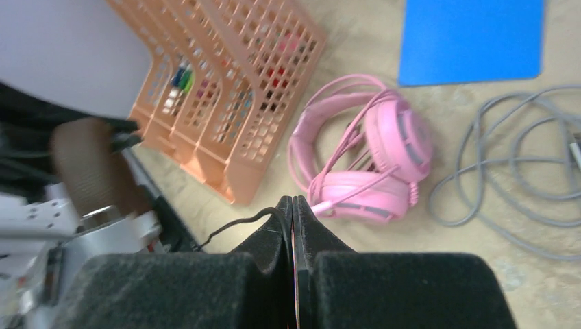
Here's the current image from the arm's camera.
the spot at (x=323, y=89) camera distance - 44.6 cm
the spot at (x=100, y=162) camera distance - 21.0 cm
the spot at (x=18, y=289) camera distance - 90.4 cm
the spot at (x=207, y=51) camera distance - 43.6 cm
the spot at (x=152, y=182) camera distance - 68.3 cm
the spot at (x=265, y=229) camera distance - 9.9 cm
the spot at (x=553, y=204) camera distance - 31.0 cm
